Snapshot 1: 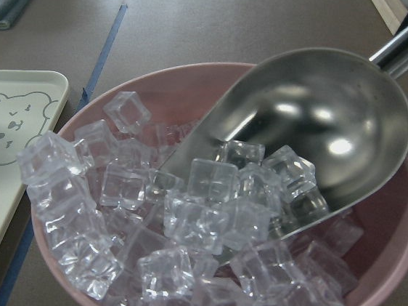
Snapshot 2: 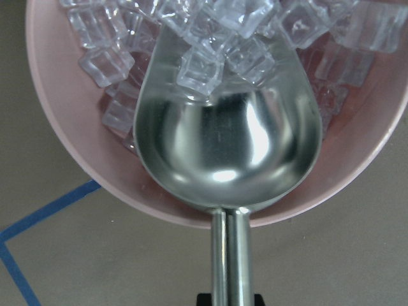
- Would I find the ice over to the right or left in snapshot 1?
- Left
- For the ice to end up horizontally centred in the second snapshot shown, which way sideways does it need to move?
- Right
